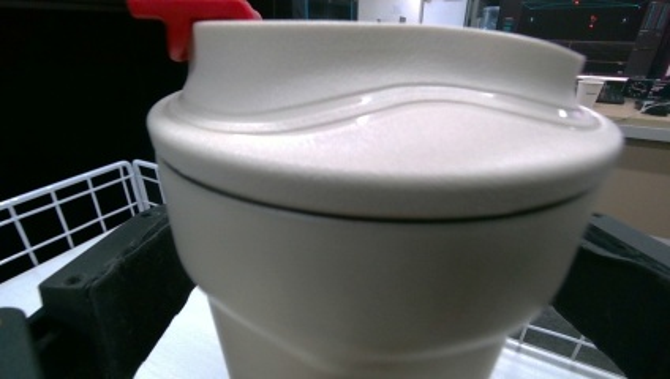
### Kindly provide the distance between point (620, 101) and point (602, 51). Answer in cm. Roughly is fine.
It comes to 25 centimetres.

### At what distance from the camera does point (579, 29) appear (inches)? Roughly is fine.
53 inches.

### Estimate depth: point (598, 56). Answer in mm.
I'd say 1360 millimetres.

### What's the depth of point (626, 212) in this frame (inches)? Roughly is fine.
Depth: 48 inches.

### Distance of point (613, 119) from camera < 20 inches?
No

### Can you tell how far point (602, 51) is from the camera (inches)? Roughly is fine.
Around 53 inches.

